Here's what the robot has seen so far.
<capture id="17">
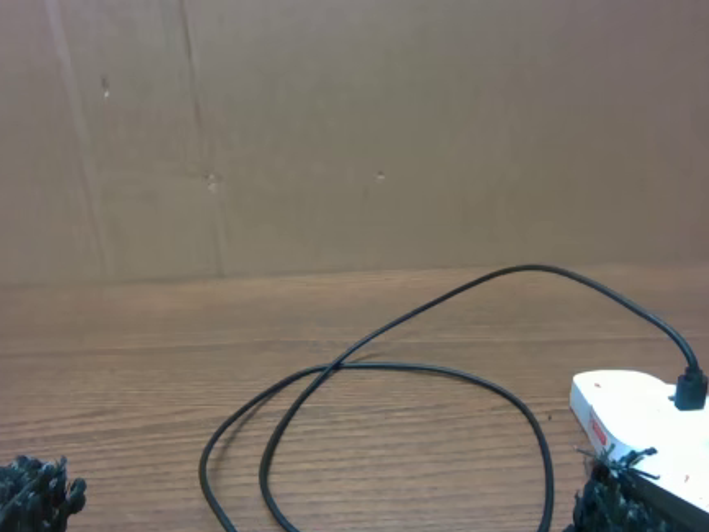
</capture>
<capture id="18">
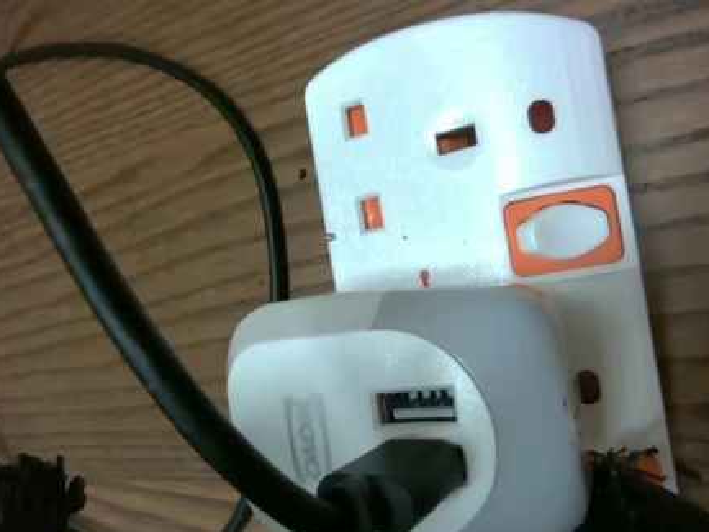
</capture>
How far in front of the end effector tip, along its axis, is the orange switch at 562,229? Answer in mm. 29 millimeters
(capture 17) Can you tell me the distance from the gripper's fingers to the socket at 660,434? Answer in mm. 262 millimeters
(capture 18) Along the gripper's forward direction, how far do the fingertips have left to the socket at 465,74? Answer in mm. 48 millimeters
